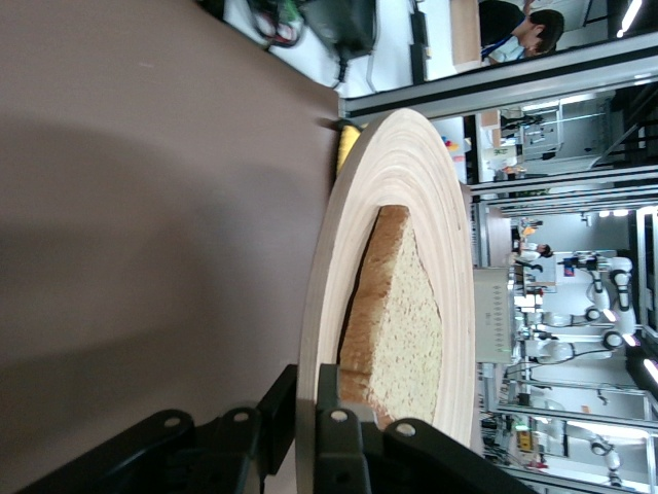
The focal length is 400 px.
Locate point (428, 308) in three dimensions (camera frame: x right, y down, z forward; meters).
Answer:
(0.067, 0.040, 0.279)

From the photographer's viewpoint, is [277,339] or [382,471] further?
[277,339]

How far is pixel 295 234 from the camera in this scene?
43.6 cm

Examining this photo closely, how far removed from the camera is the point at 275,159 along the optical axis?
0.408 metres

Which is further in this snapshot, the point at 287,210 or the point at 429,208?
the point at 287,210

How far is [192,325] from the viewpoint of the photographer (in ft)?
0.982

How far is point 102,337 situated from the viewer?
23.7 cm

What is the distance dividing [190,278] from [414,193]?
17.7 centimetres

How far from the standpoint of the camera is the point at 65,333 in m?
0.218

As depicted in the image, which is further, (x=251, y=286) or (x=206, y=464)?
(x=251, y=286)

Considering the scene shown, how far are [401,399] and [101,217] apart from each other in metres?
0.207

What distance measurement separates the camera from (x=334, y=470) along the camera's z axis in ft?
0.286

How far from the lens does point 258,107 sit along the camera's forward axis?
387 millimetres

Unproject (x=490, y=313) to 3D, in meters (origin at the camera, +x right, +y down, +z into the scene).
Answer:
(0.398, 0.155, 0.997)

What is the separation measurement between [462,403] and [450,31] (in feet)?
4.994

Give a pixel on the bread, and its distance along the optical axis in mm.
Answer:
(405, 328), 231 mm

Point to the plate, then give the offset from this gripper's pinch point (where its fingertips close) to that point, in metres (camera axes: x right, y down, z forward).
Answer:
(330,257), offset (0.010, -0.060, -0.012)

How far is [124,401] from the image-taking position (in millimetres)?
248

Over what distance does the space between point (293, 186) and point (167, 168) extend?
16.9cm
